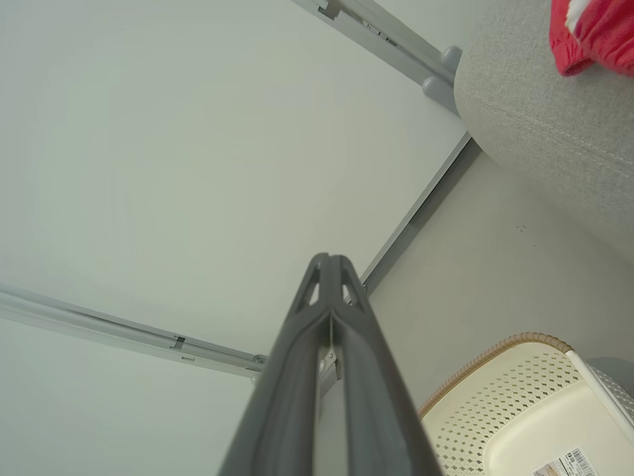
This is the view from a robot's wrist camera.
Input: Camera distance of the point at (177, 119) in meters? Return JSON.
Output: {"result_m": 0.703}
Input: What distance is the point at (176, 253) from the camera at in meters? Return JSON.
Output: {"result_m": 0.875}
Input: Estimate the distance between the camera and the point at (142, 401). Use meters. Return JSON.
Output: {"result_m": 0.789}
